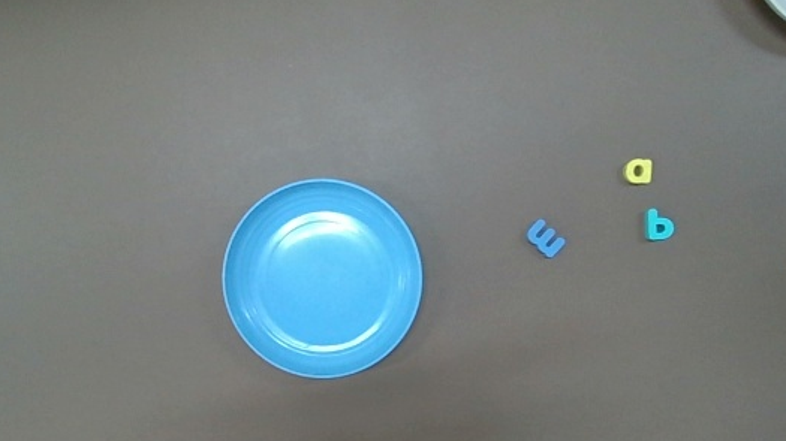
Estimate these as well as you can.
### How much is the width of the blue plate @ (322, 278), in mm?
Just about 197 mm.

